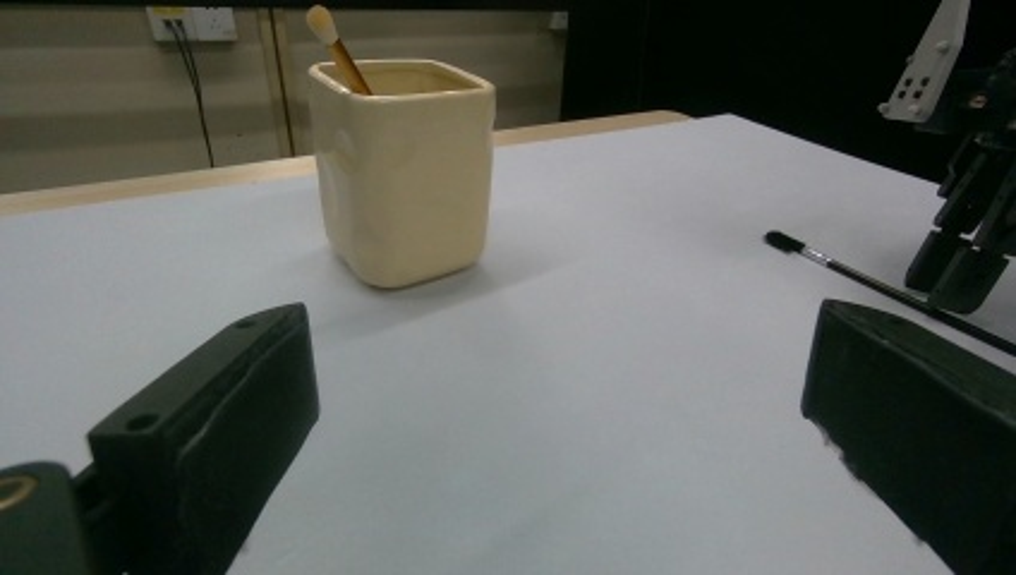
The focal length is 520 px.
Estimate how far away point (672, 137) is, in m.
0.595
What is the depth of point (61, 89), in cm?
108.7
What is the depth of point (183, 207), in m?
0.367
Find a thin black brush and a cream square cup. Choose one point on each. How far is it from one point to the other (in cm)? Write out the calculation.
Thin black brush: at (863, 281), depth ≈ 35.3 cm
Cream square cup: at (406, 168), depth ≈ 25.8 cm
Offset in the image plane ≈ 29.9 cm
Depth offset = 35.3 − 25.8 = 9.5 cm
Straight-line distance = √(offset in the image plane² + depth offset²) = √(29.9² + 9.5²) = 31.4 cm
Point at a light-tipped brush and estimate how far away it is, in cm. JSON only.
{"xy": [329, 41], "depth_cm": 22.4}
